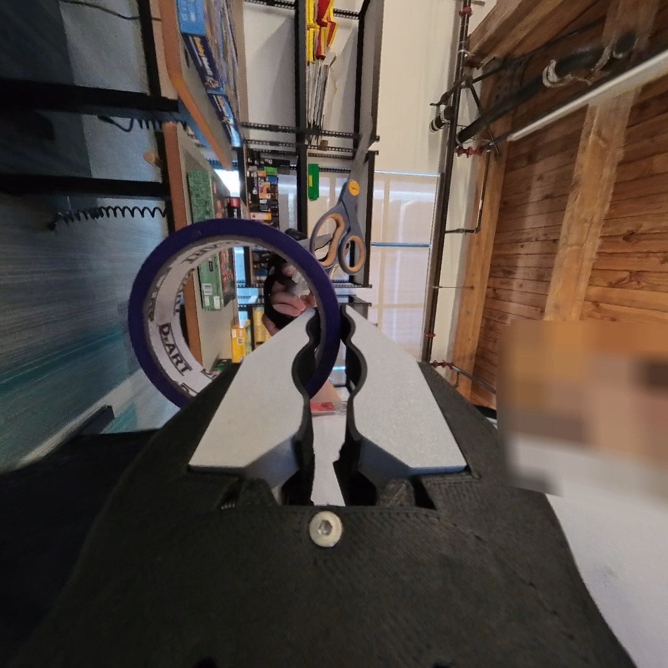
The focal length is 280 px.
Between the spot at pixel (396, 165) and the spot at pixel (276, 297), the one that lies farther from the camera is the spot at pixel (396, 165).
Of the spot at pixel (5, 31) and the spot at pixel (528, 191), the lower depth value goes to the spot at pixel (5, 31).
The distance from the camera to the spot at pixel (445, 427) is 0.07 m.
